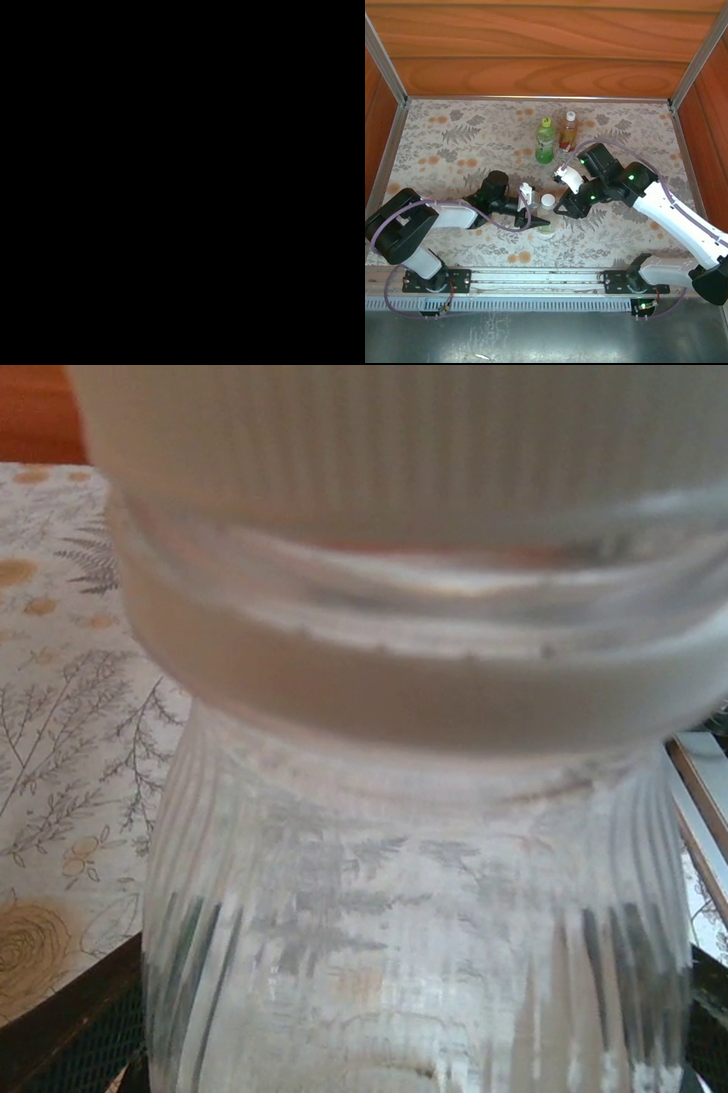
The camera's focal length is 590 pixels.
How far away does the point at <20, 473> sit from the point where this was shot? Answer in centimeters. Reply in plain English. That's 53.0 cm.
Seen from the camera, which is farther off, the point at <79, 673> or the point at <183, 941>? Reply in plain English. The point at <79, 673> lies farther out.
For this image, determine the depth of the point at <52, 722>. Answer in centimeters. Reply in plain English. About 29.5 cm from the camera.
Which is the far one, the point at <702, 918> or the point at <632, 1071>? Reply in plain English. The point at <702, 918>, by depth.
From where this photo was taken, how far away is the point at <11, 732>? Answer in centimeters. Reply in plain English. It's about 28.9 cm away.
